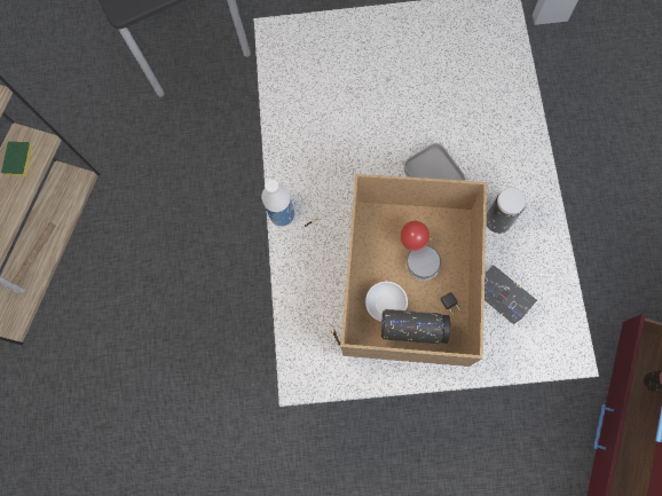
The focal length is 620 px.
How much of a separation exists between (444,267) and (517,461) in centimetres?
87.6

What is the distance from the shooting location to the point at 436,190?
1.474 m

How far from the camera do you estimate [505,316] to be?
1.486m

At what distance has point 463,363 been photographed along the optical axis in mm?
1418

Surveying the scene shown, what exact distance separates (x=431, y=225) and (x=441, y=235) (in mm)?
37

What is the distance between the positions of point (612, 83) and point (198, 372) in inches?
74.43

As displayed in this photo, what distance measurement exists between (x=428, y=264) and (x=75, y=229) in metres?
1.457

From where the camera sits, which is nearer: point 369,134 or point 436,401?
point 369,134

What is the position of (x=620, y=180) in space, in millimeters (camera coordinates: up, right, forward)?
(248, 1061, 2284)

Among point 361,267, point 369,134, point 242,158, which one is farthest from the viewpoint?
point 242,158

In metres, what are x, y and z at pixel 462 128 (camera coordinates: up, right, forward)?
(0.314, 0.346, 1.642)

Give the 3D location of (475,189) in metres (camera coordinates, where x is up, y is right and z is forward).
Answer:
(0.136, 0.337, 1.447)

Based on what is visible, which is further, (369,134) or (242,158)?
(242,158)

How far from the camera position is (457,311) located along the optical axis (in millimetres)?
1502

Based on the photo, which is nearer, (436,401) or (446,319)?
(446,319)

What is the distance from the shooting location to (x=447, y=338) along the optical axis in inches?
54.88

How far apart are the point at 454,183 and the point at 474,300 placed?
0.272 metres

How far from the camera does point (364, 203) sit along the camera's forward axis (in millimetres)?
1592

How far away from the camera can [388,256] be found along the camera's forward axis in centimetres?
154.9

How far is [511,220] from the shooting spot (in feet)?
4.781

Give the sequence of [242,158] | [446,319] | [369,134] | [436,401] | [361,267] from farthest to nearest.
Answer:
[242,158] > [436,401] > [369,134] > [361,267] > [446,319]

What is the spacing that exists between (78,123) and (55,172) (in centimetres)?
22.5

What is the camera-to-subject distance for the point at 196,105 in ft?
8.042
